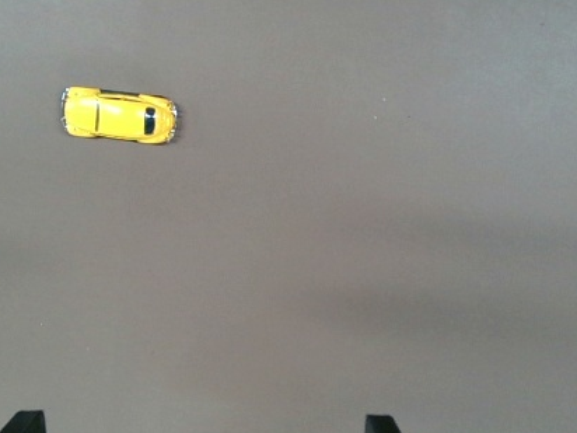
With depth held fixed, what translation aligns the gripper with the yellow beetle car at <94, 114>?
A: left by 12.9 centimeters / down by 12.7 centimeters B: left by 12.9 centimeters / up by 12.7 centimeters C: right by 12.9 centimeters / down by 12.7 centimeters D: right by 12.9 centimeters / up by 12.7 centimeters
B
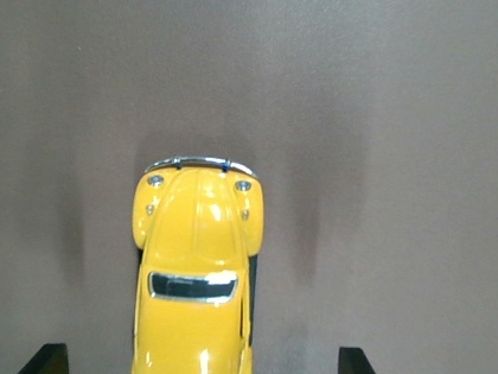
With depth held fixed, what translation aligns the gripper with the yellow beetle car at <199, 204>?
A: left by 0.2 centimeters / down by 5.5 centimeters B: left by 0.2 centimeters / up by 5.5 centimeters
B
